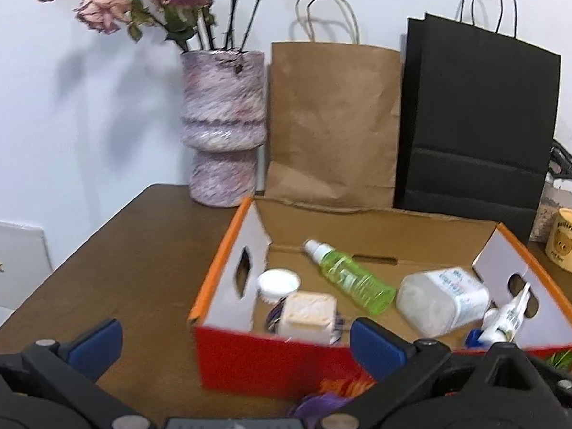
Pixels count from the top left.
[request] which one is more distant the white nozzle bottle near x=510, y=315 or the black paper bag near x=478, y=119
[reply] The black paper bag lies farther out.
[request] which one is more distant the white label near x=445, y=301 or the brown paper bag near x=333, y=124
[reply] The brown paper bag lies farther out.
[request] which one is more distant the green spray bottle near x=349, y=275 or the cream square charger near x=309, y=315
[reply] The green spray bottle lies farther out.
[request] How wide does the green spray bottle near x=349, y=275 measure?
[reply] 3.3 centimeters wide.
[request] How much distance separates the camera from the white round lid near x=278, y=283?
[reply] About 35.0 centimeters from the camera.
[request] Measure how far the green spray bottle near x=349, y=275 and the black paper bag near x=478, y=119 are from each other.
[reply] Straight line: 31.9 centimeters.
